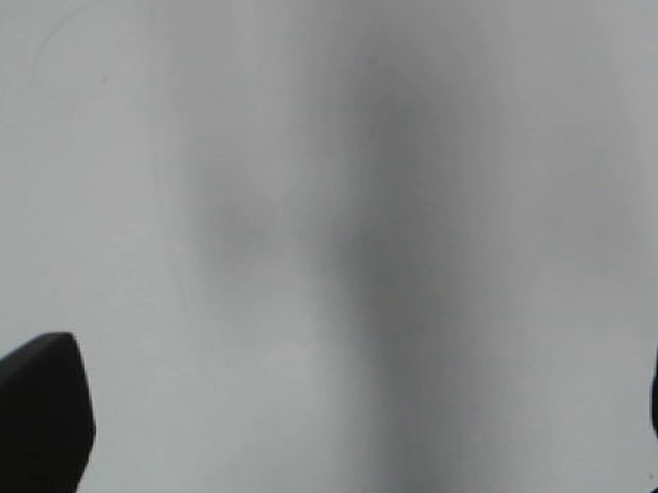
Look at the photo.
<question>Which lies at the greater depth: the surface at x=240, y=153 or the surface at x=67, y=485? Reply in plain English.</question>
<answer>The surface at x=240, y=153 is further away.</answer>
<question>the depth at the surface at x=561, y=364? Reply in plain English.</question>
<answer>I'd estimate 11.0 inches.</answer>
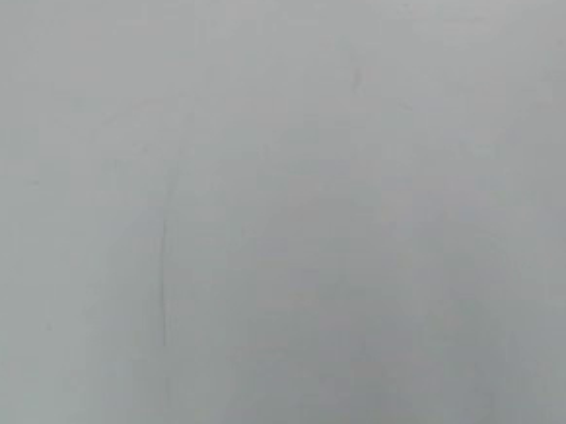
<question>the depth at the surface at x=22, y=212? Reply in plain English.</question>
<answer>I'd estimate 17.0 inches.</answer>
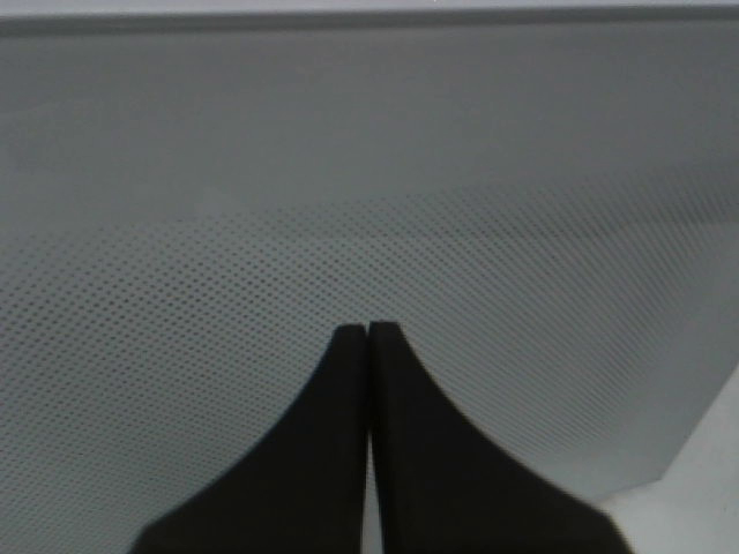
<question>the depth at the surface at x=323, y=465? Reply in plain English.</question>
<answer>I'd estimate 2.7 inches.</answer>
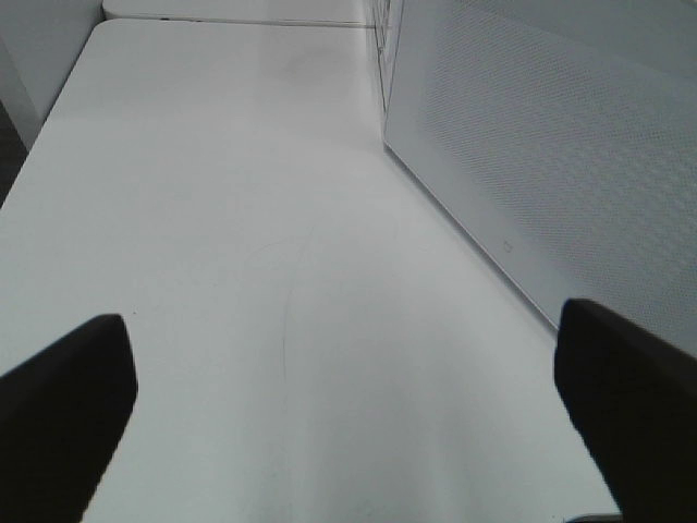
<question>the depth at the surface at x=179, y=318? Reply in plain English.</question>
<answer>I'd estimate 15.9 inches.</answer>
